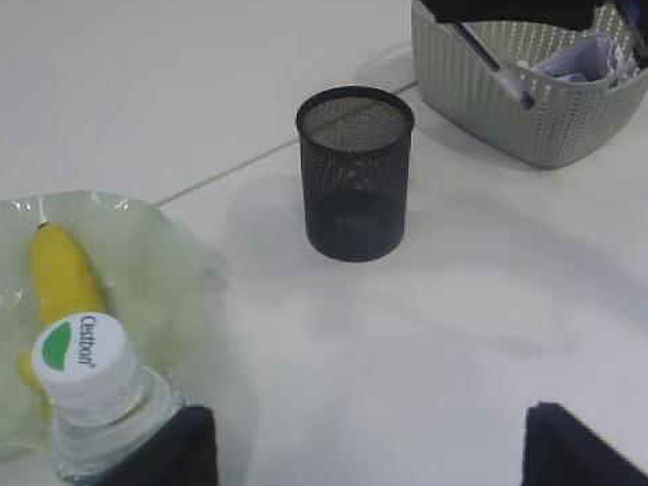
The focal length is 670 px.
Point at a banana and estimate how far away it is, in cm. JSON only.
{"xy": [67, 290], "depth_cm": 43.7}
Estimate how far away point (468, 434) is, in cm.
41.1
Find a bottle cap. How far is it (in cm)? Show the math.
Pixel: (86, 360)
Opposite edges: (64, 319), (114, 419)
Size in pixels = √((114 − 64)² + (419 − 319)²) = 112 px
Actual size ≈ 4.0 cm
Depth = focal length × actual size / size in pixels = 670 × 4.0 / 112 = 23.9 cm
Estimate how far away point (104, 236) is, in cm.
48.1
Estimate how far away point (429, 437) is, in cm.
41.0
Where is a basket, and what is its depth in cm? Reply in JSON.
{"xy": [576, 117], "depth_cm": 54.9}
